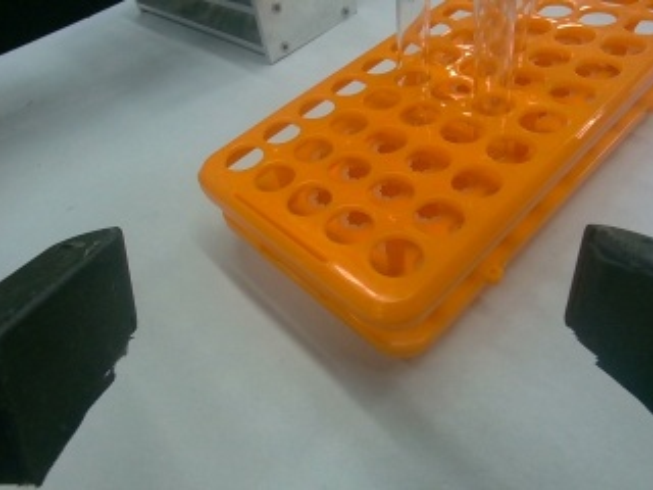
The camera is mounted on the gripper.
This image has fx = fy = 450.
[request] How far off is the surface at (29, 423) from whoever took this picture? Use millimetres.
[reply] 61 mm.
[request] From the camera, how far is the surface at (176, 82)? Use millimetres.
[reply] 365 mm.
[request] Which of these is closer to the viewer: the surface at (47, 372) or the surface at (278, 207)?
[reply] The surface at (47, 372).
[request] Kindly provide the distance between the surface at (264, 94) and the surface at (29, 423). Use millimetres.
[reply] 302 mm.
